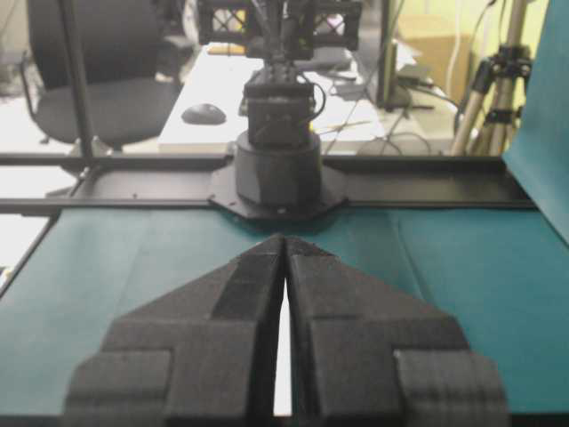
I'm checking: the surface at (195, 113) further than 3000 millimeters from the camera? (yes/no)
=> No
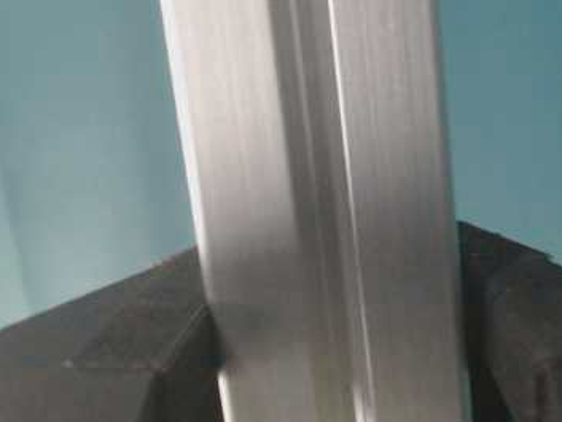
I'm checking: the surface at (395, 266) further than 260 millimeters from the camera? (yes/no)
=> No
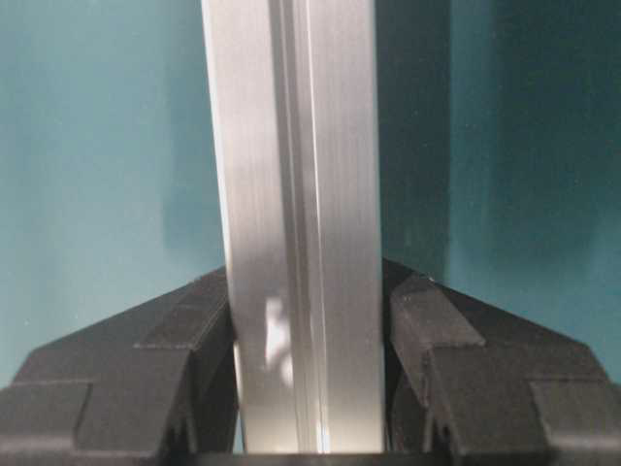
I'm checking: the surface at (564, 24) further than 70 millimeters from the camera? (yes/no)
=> Yes
